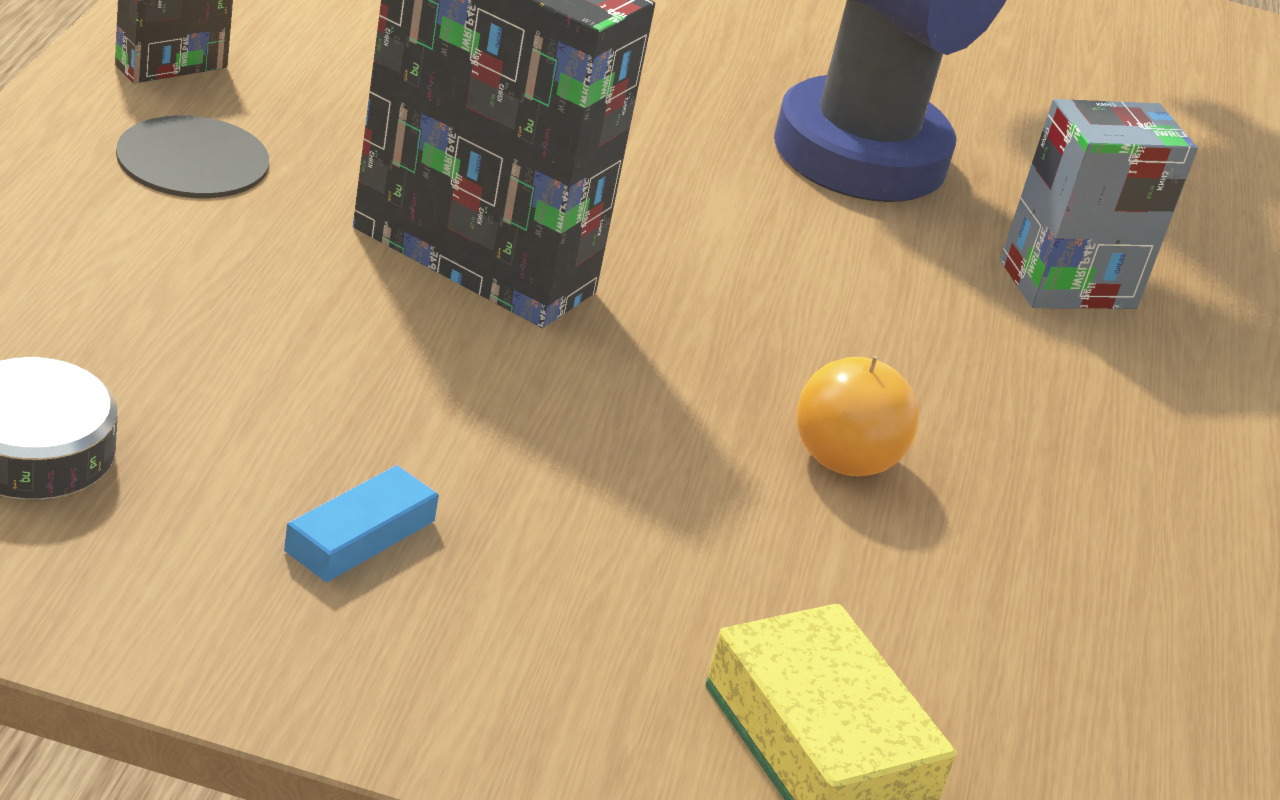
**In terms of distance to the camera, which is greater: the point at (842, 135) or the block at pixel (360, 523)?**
the point at (842, 135)

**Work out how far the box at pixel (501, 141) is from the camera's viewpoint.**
1.29 m

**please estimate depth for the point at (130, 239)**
1.33 m

